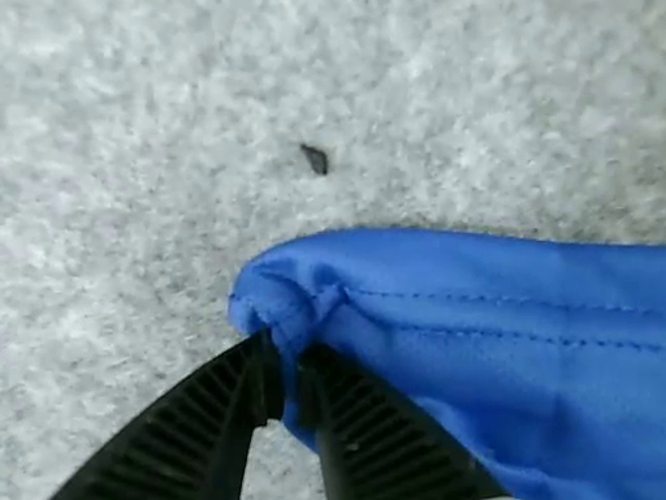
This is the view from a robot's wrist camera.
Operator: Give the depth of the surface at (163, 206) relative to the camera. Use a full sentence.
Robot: The camera is separated from the surface at (163, 206) by 4.3 inches.
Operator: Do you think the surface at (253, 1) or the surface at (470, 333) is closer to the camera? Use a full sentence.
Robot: In the comparison between the surface at (253, 1) and the surface at (470, 333), the closer to the camera is the surface at (253, 1).
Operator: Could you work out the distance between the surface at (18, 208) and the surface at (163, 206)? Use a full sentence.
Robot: From the surface at (18, 208) to the surface at (163, 206) it is 1.0 inches.
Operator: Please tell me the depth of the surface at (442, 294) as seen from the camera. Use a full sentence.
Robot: In camera coordinates, the surface at (442, 294) has a depth of 4.4 inches.
